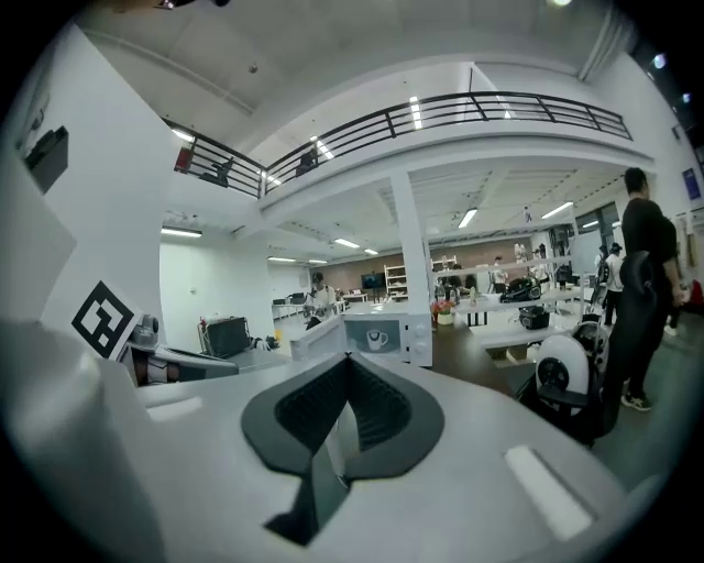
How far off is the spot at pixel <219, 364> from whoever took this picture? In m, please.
~0.15 meters.

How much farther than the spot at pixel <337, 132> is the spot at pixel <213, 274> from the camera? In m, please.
~0.71 meters.

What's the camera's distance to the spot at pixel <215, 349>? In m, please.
~2.23 meters.

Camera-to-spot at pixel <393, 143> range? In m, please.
~1.53 meters.

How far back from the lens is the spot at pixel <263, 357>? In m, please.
~2.53 meters.

